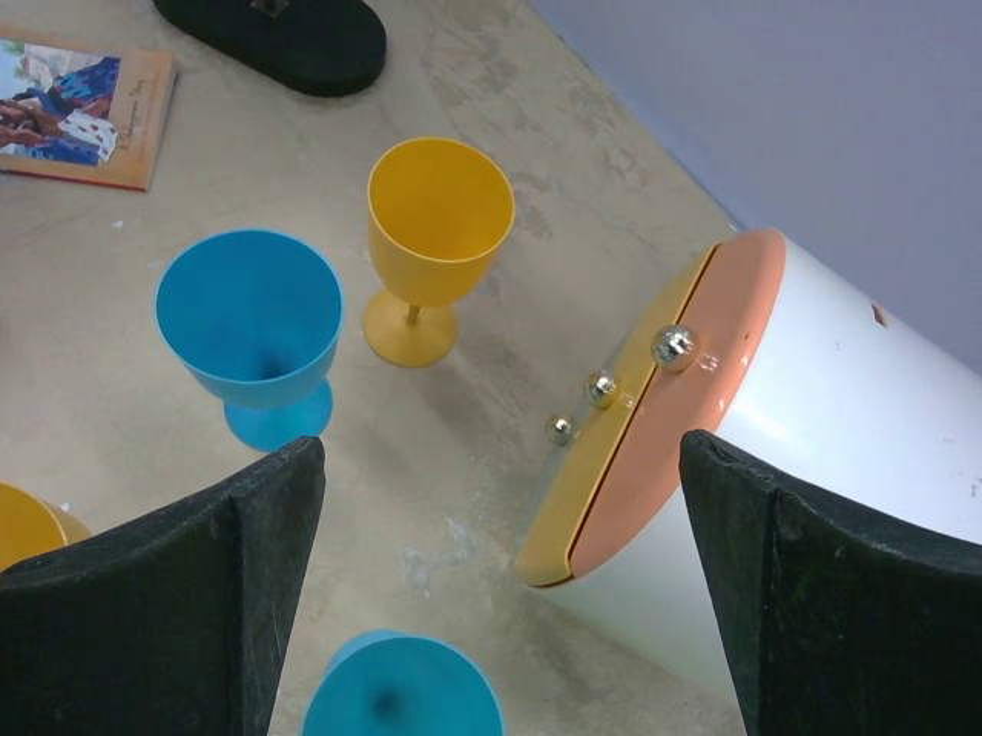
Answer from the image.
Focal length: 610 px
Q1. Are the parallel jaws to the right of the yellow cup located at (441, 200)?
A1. Yep

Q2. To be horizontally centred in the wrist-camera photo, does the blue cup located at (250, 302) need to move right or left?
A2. Right

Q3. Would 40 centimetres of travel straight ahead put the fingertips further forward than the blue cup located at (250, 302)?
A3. Yep

